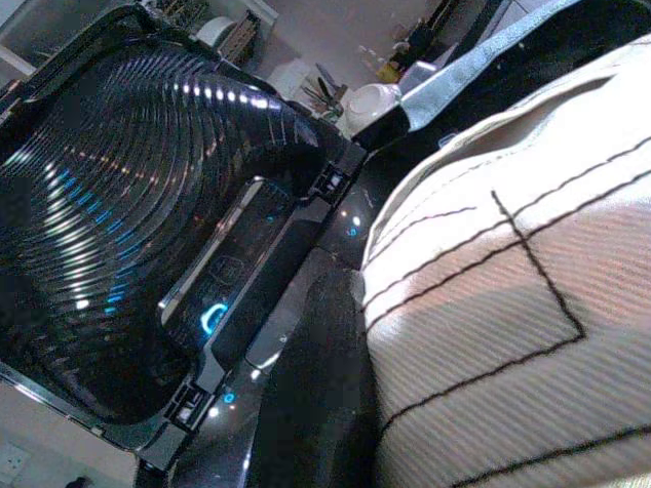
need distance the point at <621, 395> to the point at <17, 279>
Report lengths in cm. 51.7
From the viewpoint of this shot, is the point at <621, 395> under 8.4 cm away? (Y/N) Y.
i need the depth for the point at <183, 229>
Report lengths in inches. 18.0
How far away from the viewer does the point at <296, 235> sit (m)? 0.457
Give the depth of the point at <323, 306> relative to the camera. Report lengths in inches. 3.0
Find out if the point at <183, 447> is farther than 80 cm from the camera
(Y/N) N.
